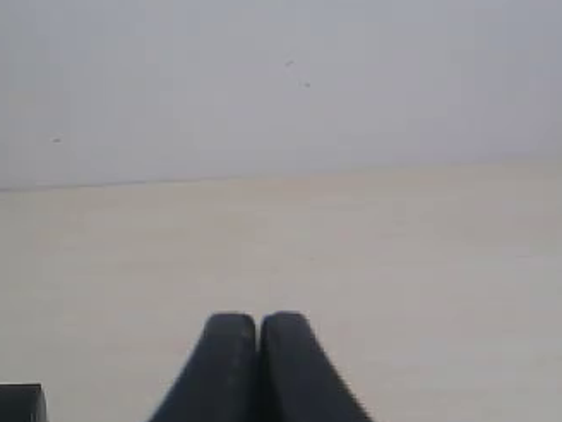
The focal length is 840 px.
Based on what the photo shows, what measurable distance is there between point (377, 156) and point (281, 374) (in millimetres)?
643

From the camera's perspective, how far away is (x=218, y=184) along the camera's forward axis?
728 mm

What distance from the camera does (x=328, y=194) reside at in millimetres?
705

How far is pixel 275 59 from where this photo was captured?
677 millimetres

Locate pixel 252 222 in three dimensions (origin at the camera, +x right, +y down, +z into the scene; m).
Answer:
(-0.022, 0.009, 0.664)

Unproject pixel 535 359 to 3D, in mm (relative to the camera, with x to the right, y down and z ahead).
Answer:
(147, 85, 505)

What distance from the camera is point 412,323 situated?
1.772 ft

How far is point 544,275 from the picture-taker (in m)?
0.58

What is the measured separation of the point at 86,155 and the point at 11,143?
0.206 ft

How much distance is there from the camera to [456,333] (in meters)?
0.53

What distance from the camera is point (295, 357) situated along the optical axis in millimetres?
103

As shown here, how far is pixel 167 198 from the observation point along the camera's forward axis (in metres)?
0.71

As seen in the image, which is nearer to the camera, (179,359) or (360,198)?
(179,359)

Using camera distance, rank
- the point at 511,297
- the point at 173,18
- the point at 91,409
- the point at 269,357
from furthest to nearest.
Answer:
the point at 173,18 > the point at 511,297 > the point at 91,409 > the point at 269,357

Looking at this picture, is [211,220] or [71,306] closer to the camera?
[71,306]

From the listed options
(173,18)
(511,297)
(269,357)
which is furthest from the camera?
(173,18)

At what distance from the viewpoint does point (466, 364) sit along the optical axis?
1.648 feet

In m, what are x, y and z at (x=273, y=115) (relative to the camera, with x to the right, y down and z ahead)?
(-0.006, -0.080, 0.705)

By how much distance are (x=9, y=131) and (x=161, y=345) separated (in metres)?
0.27

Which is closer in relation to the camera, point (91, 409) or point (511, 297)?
point (91, 409)

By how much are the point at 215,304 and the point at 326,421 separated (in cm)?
47.9

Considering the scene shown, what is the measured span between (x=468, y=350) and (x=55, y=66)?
385mm

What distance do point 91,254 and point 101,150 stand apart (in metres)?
0.12
